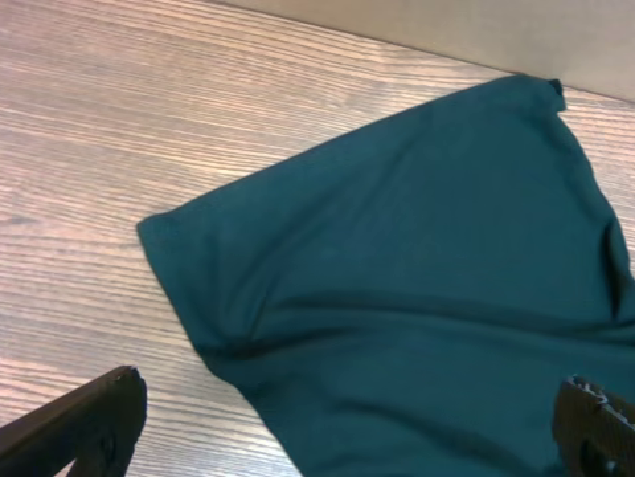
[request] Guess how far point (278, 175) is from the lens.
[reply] 0.415 metres
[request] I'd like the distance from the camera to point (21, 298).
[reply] 0.394 metres
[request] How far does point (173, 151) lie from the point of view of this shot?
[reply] 0.418 metres
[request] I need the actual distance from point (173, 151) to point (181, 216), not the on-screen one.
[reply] 0.064 metres
